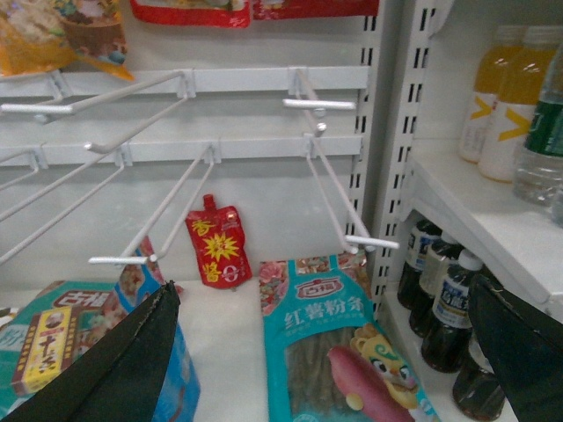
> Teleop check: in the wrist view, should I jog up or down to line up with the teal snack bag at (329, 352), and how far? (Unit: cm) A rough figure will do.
32 centimetres down
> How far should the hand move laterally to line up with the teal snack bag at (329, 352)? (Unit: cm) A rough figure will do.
5 centimetres right
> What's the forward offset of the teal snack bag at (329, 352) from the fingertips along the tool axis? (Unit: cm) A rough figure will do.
24 centimetres
